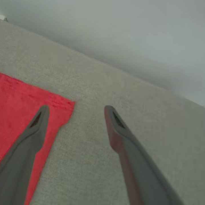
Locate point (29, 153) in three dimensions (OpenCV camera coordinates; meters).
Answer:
(-0.037, 0.027, 0.066)

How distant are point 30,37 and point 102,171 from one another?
0.264m

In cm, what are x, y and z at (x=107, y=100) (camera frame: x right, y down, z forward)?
(0.7, -0.5, 24.8)

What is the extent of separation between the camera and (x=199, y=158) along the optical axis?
28.3 cm

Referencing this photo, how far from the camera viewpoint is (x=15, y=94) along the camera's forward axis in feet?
0.635

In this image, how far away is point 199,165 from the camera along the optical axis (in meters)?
0.278

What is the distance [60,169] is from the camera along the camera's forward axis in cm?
19.0

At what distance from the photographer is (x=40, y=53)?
232mm

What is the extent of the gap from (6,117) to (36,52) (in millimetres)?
127

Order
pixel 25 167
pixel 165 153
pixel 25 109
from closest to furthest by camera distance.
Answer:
pixel 25 167
pixel 25 109
pixel 165 153

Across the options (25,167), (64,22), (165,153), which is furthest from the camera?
(64,22)

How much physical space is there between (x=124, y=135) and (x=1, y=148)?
17.8cm

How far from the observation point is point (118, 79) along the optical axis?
0.892 ft

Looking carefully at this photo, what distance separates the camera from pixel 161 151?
25.6cm

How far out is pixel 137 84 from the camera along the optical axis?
283mm

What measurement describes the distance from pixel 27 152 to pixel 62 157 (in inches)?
5.66

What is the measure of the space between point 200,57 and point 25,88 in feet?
1.349

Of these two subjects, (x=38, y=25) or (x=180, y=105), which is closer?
(x=180, y=105)

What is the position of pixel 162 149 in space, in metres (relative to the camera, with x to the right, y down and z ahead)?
(0.100, 0.081, 0.258)

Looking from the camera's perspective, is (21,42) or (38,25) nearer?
(21,42)

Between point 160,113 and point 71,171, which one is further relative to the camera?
point 160,113

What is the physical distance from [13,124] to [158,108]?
0.827 feet

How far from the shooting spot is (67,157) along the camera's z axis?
0.197 m
